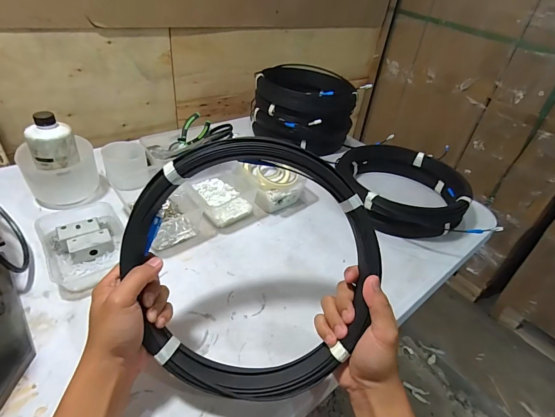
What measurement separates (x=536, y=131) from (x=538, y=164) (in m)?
0.113

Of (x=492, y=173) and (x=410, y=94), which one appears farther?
(x=410, y=94)

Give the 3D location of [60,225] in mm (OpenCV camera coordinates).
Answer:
(-373, 28, 549)

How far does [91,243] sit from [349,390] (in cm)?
44.0

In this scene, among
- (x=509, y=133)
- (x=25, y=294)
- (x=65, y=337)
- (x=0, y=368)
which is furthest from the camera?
(x=509, y=133)

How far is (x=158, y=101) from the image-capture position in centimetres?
95.9

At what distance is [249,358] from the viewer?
1.388ft

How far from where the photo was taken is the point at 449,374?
1.160 metres

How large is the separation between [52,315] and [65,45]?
24.84 inches

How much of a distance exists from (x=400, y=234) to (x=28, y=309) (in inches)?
24.96

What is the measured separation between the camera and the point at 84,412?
0.281 m

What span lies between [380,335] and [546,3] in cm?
120.5

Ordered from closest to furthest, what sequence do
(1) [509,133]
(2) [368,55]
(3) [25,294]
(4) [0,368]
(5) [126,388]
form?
(5) [126,388]
(4) [0,368]
(3) [25,294]
(1) [509,133]
(2) [368,55]

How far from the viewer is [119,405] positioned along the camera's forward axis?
304mm

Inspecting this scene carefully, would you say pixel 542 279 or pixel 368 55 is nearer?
pixel 542 279

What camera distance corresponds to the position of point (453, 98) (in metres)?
1.245

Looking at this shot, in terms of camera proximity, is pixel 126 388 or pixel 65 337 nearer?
pixel 126 388

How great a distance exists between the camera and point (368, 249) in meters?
0.342

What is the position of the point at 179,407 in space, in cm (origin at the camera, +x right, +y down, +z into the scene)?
(-11.3, 22.8, 36.7)

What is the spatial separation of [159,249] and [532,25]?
126.4cm

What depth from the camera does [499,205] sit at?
48.66 inches

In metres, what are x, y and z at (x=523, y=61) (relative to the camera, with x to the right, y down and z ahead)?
(0.801, -0.478, 1.042)

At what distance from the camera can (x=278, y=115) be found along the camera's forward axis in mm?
819
